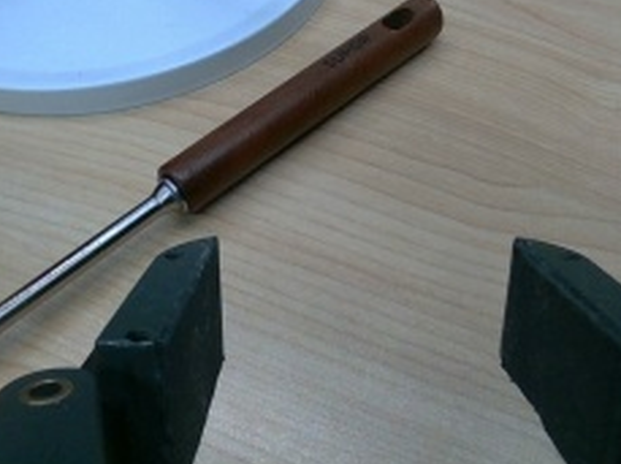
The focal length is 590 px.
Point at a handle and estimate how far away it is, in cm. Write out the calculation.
Location: (277, 120)
Edges: (292, 80), (319, 120)
Size in the image = sqrt((319 - 292)**2 + (120 - 80)**2) = 48 px
Real size ~ 1.6 cm
Depth = focal length * real size / size in the image = 590 * 1.6 / 48 = 19.7 cm
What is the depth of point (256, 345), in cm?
16.4
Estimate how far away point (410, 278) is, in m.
0.17
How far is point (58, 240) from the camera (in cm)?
18.5
